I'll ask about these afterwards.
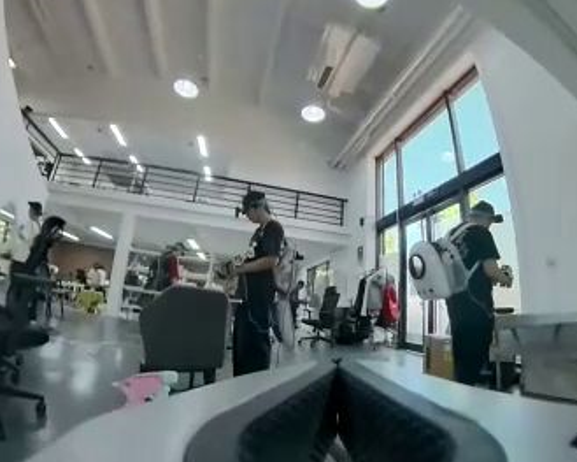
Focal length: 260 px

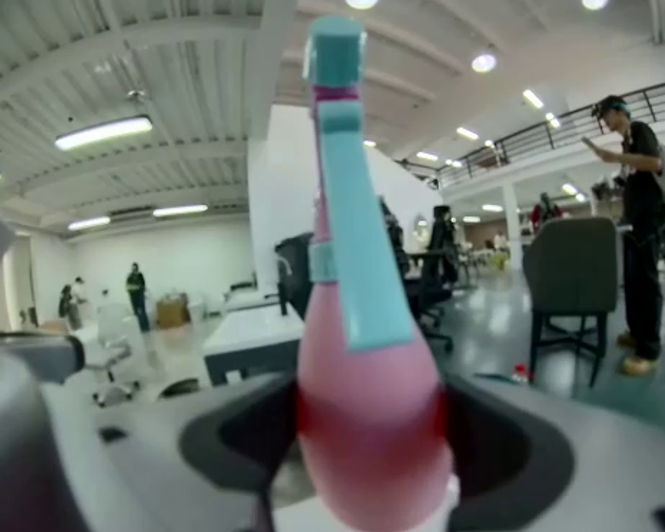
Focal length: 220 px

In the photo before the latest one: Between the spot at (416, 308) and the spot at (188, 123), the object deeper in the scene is the spot at (188, 123).
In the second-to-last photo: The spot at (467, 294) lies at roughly 1.5 m from the camera.
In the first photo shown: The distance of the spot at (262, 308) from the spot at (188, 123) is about 5.7 m.
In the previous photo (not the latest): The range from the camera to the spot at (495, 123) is 2.4 m.
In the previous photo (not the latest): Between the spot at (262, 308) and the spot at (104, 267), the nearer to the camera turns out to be the spot at (262, 308).
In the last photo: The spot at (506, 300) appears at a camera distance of 2.2 m.
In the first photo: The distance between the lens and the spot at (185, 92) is 5.0 m.
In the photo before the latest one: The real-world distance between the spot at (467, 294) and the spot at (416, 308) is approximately 2.8 m.
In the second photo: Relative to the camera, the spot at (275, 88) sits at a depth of 1.6 m.
